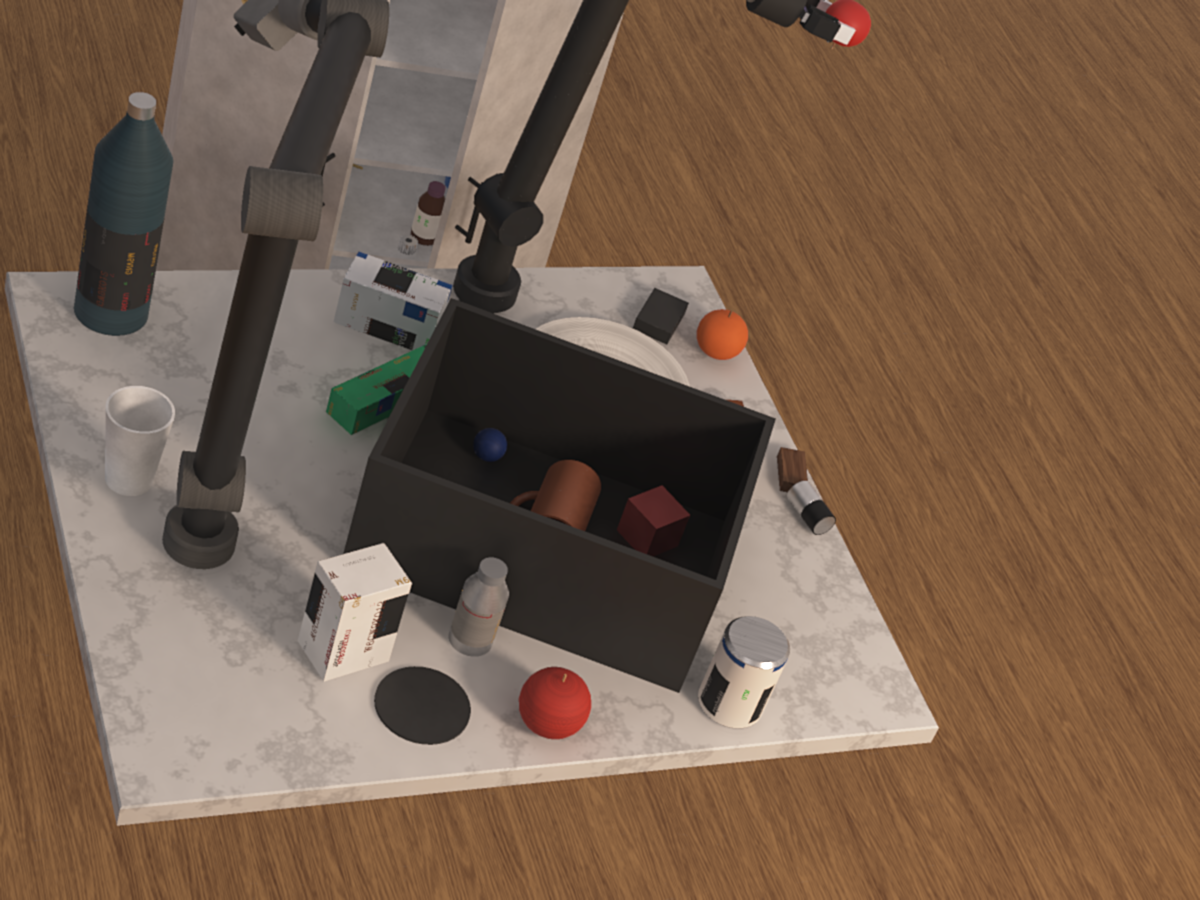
* **the box at (353, 611) major axis length:** 0.14 m
* **the coaster width across:** 0.10 m
* **gripper opening for the box at (353, 611):** 0.10 m
* **true width of the can:** 0.07 m
* **true length of the can:** 0.13 m
